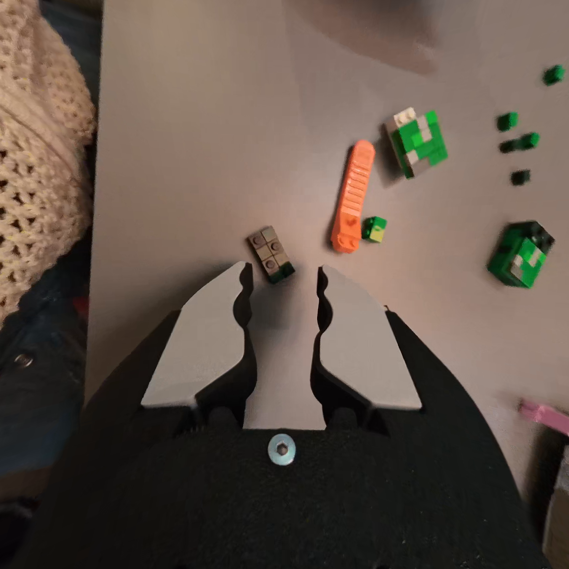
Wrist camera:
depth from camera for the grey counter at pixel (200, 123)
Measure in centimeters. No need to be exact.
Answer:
The depth of the grey counter at pixel (200, 123) is 13 cm.
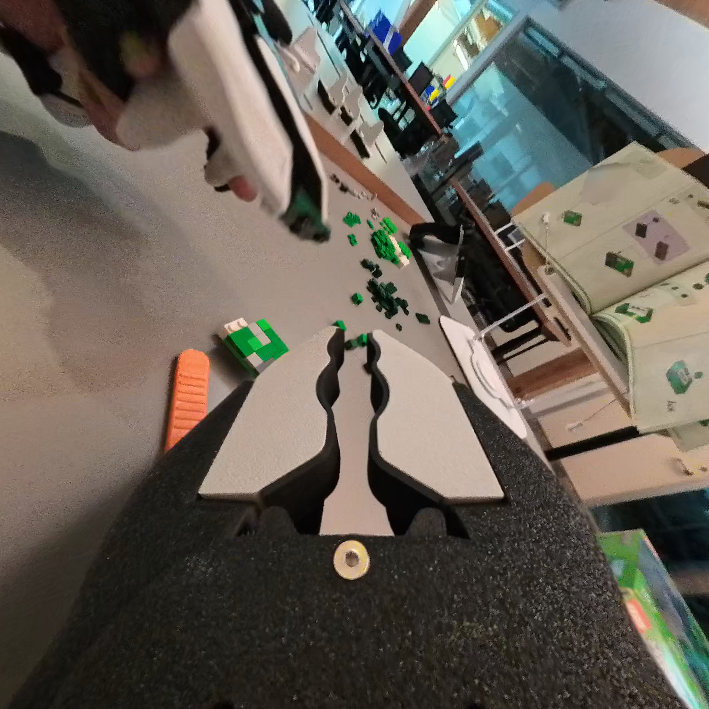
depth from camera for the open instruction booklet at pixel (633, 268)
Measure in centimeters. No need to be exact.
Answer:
The depth of the open instruction booklet at pixel (633, 268) is 38 cm.
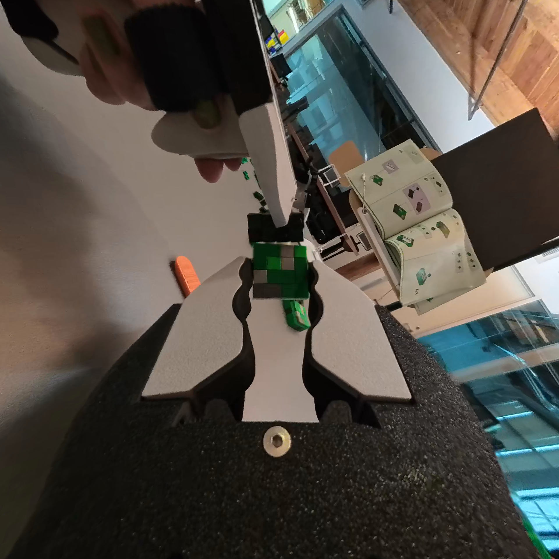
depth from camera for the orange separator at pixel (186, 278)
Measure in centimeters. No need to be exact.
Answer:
The depth of the orange separator at pixel (186, 278) is 17 cm.
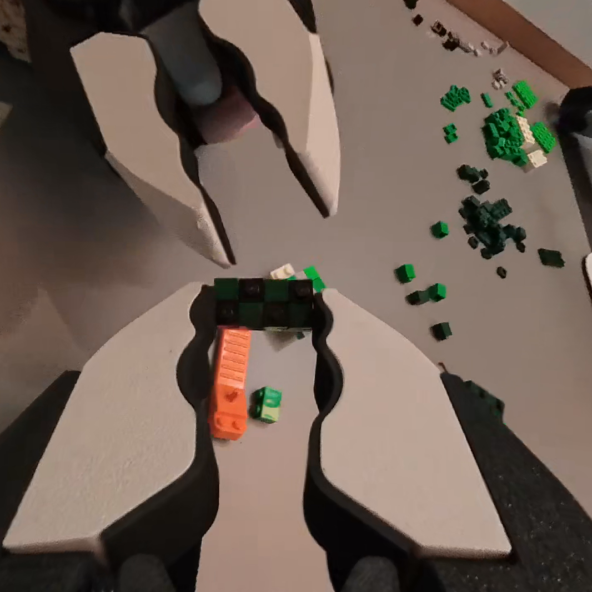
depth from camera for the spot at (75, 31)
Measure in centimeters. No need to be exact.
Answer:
The depth of the spot at (75, 31) is 16 cm.
